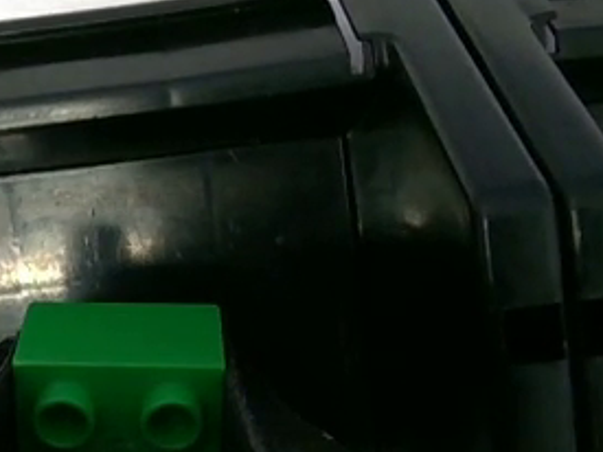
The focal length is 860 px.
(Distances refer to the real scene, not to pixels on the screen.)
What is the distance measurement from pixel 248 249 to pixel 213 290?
0.037 feet

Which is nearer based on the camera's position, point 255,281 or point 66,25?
point 66,25

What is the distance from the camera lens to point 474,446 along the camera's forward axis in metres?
0.114

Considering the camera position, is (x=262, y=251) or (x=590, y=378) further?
(x=262, y=251)

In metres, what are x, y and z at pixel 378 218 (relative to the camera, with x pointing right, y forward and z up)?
(0.014, 0.167, 0.001)

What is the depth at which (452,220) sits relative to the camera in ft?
0.371

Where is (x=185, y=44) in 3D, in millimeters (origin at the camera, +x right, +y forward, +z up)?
(-19, 139, 29)

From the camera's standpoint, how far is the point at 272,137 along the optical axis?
173 millimetres

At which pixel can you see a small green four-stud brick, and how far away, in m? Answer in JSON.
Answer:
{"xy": [119, 415], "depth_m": 0.127}

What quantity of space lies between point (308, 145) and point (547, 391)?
3.29 inches

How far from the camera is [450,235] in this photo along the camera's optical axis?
0.378 feet

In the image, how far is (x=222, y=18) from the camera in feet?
0.470

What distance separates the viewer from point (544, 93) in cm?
12.1

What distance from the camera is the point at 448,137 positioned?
11.4cm

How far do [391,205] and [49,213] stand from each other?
0.229ft

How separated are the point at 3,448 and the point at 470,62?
84 mm

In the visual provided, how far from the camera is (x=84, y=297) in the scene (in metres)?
0.174

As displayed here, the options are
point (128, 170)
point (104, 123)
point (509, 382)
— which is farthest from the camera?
point (128, 170)
